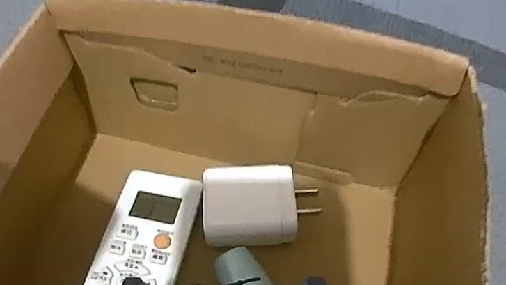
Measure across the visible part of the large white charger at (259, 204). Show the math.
True size ≈ 5.0 cm
Edge pixels: (202, 207), (296, 203)
Size in pixels = √((296 - 202)² + (207 - 203)²) = 94 px
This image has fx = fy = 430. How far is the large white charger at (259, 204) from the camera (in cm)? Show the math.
Distance = focal length · true size / size in pixels = 430 · 5.0 / 94 = 22.9 cm
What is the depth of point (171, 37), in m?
0.202
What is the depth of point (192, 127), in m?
0.258
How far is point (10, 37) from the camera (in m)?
0.356
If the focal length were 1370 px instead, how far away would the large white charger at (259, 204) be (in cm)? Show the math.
Distance = focal length · true size / size in pixels = 1370 · 5.0 / 94 = 72.9 cm
